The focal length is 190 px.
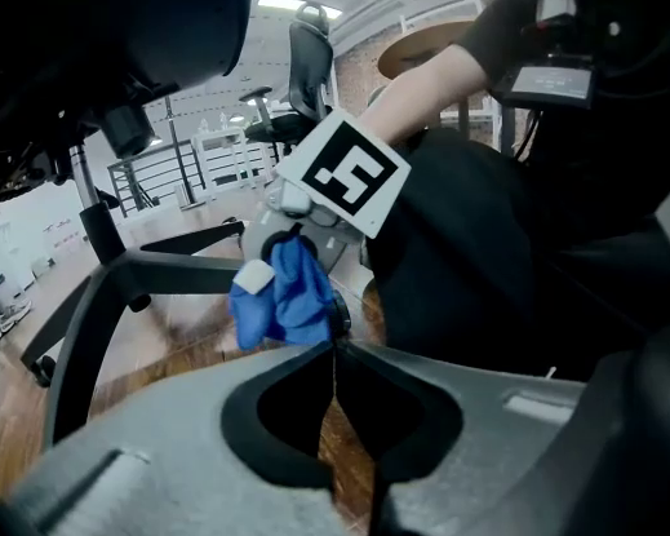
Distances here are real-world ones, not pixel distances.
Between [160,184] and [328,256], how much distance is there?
3.514 meters

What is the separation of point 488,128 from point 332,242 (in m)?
2.545

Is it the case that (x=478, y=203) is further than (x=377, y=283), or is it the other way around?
(x=377, y=283)

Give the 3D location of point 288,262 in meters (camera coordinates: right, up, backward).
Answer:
(-0.042, 0.004, -0.173)

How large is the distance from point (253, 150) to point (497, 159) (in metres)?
3.035

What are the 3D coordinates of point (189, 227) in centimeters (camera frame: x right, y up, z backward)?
(-84.0, 21.3, -95.6)

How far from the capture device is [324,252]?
0.638ft

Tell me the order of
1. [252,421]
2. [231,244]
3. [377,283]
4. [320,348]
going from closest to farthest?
[252,421]
[320,348]
[377,283]
[231,244]

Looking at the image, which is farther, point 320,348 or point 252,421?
point 320,348

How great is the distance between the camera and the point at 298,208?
141 mm

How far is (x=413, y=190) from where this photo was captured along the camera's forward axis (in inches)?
8.73

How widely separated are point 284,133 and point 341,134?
44.45 inches

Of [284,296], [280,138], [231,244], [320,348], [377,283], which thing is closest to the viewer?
[320,348]

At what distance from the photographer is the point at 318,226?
0.177 m

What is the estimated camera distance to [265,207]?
16.2cm

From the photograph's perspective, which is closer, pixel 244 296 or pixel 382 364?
pixel 382 364

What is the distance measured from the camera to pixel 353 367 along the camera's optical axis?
0.095 meters

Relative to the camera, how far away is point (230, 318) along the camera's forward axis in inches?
12.91

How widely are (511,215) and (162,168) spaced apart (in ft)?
11.987

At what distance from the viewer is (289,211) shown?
142 mm

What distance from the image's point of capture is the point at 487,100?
121.6 cm

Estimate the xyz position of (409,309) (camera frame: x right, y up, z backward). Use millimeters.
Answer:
(91, -51, -229)

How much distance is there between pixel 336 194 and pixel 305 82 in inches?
47.09
